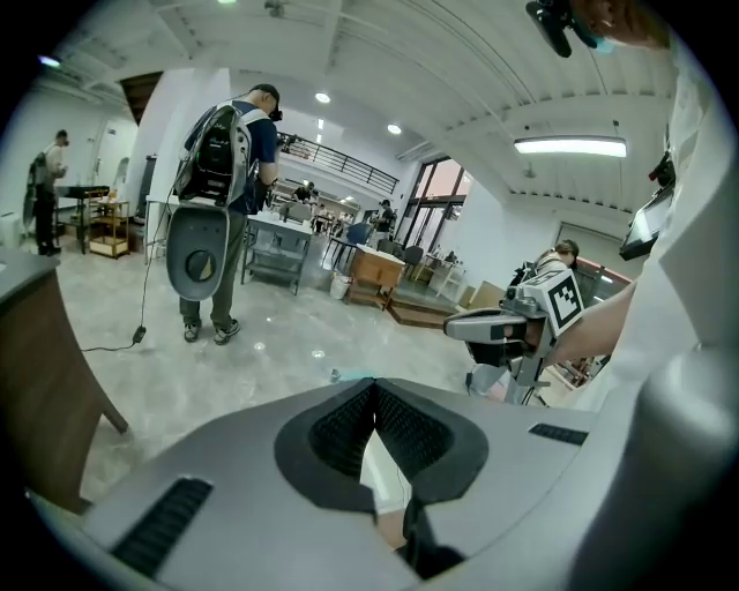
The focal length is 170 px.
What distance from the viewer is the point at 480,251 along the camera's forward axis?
3342mm

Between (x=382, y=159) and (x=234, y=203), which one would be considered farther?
(x=382, y=159)

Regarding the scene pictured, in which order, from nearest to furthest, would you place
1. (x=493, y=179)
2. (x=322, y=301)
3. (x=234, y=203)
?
(x=234, y=203), (x=322, y=301), (x=493, y=179)

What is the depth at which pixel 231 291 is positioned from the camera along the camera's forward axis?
0.928 m

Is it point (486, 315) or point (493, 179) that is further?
point (493, 179)

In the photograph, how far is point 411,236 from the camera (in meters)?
5.275

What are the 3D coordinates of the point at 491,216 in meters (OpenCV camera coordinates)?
(2.600, -1.729, 3.182)

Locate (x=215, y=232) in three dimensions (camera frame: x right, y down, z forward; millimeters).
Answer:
(-749, -302, 643)

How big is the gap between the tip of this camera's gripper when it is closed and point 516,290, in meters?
0.242

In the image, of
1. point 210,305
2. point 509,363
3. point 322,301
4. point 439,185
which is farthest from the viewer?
point 439,185

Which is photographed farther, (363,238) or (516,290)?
(363,238)

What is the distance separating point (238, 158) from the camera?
0.514 metres

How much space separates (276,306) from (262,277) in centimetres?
72.7

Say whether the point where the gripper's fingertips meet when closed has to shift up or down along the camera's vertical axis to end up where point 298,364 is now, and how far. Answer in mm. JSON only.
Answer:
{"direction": "down", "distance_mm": 421}

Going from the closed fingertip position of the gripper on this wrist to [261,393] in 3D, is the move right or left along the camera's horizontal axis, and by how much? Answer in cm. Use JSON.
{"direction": "left", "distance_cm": 62.0}

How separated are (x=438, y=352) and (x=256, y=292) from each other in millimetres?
2169

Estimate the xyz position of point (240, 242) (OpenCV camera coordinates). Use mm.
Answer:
(-759, -305, 850)

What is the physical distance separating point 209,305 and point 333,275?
150.4cm

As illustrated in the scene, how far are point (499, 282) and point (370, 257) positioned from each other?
2617mm

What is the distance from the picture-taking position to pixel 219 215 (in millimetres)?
609

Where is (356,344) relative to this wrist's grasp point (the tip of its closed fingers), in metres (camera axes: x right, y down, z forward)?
(-0.152, 0.399, 1.458)

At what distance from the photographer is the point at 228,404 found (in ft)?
2.125

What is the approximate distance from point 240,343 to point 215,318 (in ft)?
0.844

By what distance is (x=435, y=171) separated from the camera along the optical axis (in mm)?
4619

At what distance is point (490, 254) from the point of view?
315.2 centimetres

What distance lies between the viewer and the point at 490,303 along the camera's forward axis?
2948mm

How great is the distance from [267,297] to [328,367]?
1082 mm
